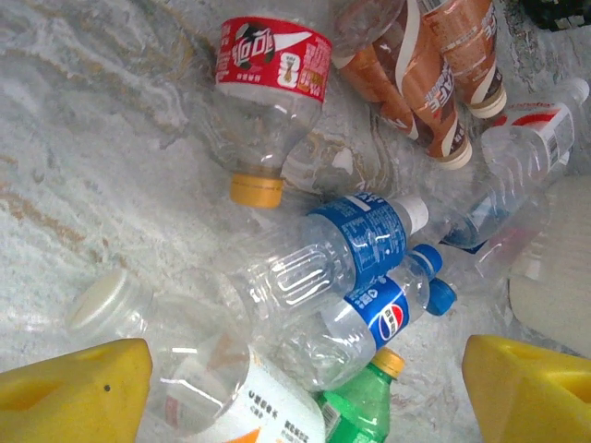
Prompt: Which side edge of the image does the blue-labelled bottle at <346, 245> fail to be nearer to than the orange cap at <256, 191>, left or right?
1. right 2. left
Response: 2.

Prompt: Using the usual image convention with the origin at the top-left corner, which has a smaller row index: the green bottle at <364, 411> or the orange cap at <256, 191>?
1. the green bottle 2. the orange cap
Response: 2.

Prompt: If motion from the Pepsi bottle at <389, 317>'s position to the orange cap at <256, 191>'s position continued one more equal step, would it end up to the right or left of the orange cap at <256, 191>?
1. right 2. left
Response: 2.

Prompt: If the items were numbered upward starting from the bottom of the picture, which of the Pepsi bottle at <389, 317> or the orange cap at <256, 191> gets the smaller number?
1. the orange cap 2. the Pepsi bottle
Response: 2.

